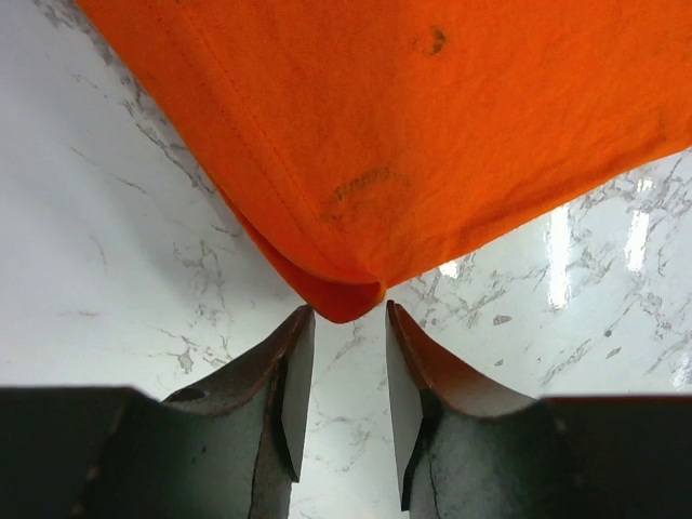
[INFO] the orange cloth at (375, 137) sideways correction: Right 9 millimetres
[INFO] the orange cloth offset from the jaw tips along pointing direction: 33 millimetres
